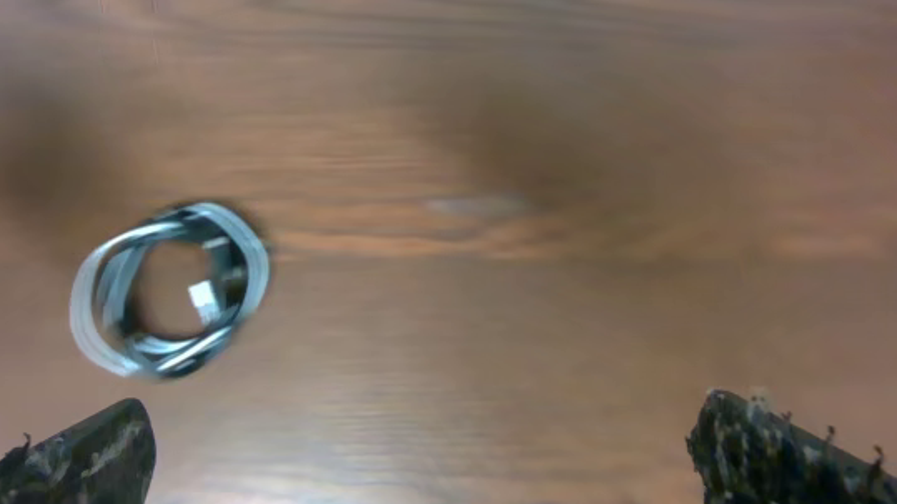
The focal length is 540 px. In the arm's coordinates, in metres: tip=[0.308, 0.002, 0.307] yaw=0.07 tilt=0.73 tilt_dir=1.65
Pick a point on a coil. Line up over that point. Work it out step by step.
Coil: pixel (130, 351)
Where the gripper would land: (416, 434)
Error right in the image ≈ -0.216 m
Error up in the image ≈ 0.055 m
Image right, in the arm's axes = (cos(yaw), sin(yaw)) = (cos(0.07), sin(0.07)) = (0.998, 0.070)
Image up, in the arm's axes = (-sin(yaw), cos(yaw)) = (-0.070, 0.998)
Move = error right * image right + error up * image up = -0.216 * (0.998, 0.070) + 0.055 * (-0.070, 0.998) = (-0.219, 0.040) m
New position = tip + move = (0.308, 0.002) + (-0.219, 0.040) = (0.089, 0.042) m
Distance to move = sqrt((-0.219)^2 + 0.040^2) = 0.223 m
Lined up to begin with (within 0.02 m)? 0.223 >= 0.02, so no
